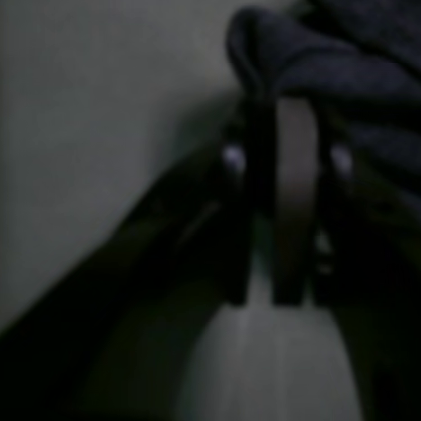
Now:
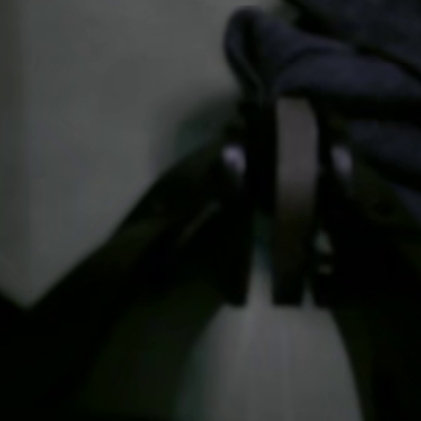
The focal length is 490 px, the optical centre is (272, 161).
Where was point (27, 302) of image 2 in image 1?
hidden
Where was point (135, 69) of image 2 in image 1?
[123, 136]
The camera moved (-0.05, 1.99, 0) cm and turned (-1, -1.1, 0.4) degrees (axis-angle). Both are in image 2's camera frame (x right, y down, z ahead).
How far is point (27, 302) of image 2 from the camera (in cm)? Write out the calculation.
Match in image 1: hidden, so can't triangulate
Estimated depth ≈ 16.4 cm
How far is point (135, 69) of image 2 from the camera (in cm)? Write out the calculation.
Match in image 1: (123, 136)
Lens distortion: small
With the camera's turn undone = (123, 136) rotated by (1, 1.1, -0.4) degrees = (133, 129)
Disparity in y = 129 − 69 = 60 px
Pixels from centre = 129 − 161 = -32 px
Depth = (focal length × move down − pixels from centre × move ahead) ÷ disparity = (490 × 1.99 − (-32) × 0) ÷ 60 = (975.1 − 0) ÷ 60 = 975.1 ÷ 60 = 16.3 cm
